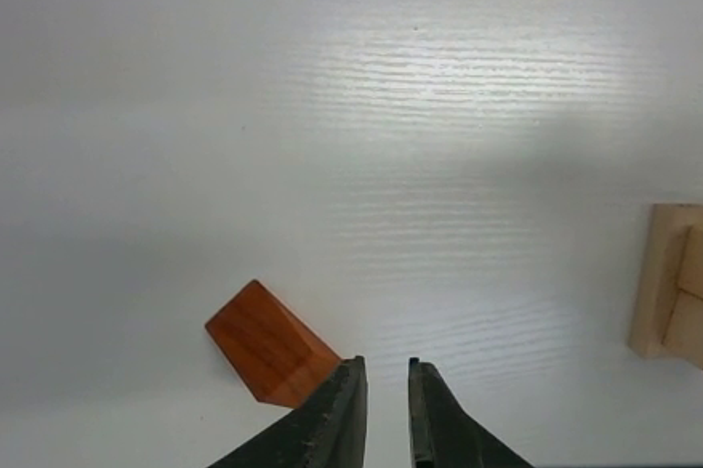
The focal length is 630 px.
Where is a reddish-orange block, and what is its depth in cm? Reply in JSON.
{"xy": [273, 350], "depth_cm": 24.7}
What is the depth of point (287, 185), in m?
0.248
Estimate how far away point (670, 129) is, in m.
0.285
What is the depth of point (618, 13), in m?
0.261
